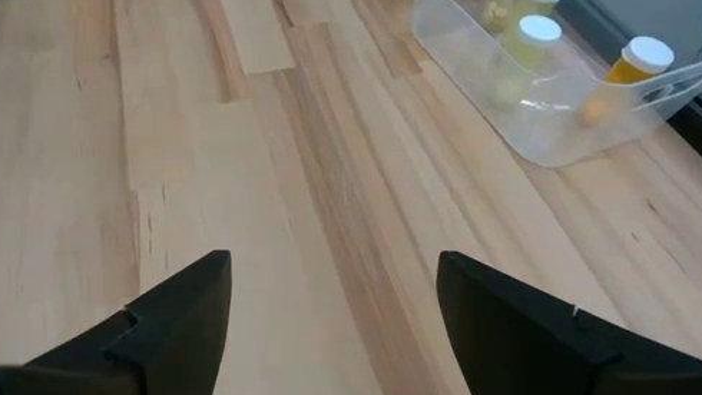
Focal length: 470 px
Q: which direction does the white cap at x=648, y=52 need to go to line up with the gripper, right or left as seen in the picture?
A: Left
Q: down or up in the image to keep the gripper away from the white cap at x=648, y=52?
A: Down
